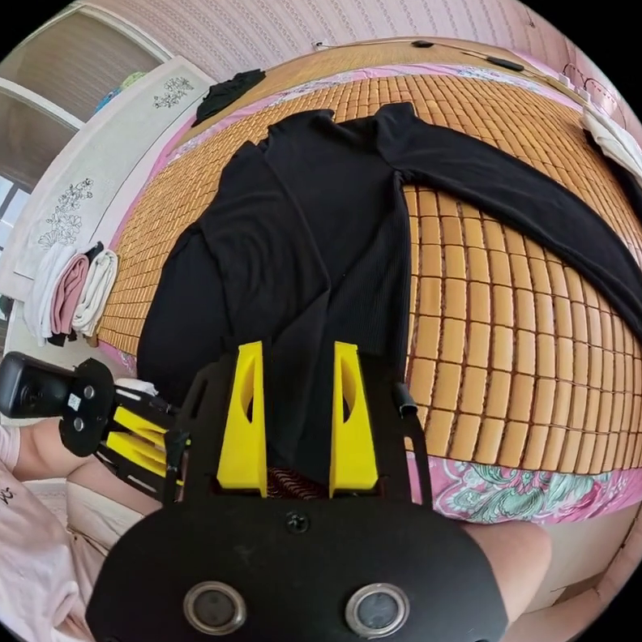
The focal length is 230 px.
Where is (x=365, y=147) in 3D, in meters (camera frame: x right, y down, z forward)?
(0.072, -0.260, 0.287)

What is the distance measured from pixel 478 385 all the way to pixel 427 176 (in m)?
0.226

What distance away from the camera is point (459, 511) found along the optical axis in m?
0.142

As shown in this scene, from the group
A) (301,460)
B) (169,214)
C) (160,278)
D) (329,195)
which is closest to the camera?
(301,460)

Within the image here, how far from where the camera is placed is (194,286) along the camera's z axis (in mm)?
315

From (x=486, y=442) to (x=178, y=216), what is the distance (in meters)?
0.672

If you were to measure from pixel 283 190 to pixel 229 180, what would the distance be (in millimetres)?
136

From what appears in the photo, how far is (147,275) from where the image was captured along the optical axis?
42.1 centimetres

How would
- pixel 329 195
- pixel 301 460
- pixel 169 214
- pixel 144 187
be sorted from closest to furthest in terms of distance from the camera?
pixel 301 460 → pixel 329 195 → pixel 169 214 → pixel 144 187

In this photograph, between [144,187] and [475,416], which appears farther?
[144,187]

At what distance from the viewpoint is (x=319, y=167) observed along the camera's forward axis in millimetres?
308

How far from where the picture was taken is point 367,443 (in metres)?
0.066

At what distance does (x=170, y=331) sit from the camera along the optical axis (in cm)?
30.7

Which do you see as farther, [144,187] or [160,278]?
[144,187]

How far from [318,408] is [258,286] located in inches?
6.17

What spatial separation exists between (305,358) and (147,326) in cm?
32.1

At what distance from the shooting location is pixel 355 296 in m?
0.219

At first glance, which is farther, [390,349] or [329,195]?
[329,195]

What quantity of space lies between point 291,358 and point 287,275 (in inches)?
3.82

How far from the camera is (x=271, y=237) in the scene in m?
0.284

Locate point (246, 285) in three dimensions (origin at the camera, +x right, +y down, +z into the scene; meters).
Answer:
(-0.093, -0.045, 0.274)

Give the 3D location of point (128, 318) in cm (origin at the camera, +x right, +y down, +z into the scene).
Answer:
(-44.1, -1.8, 40.9)

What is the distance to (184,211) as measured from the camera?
450mm
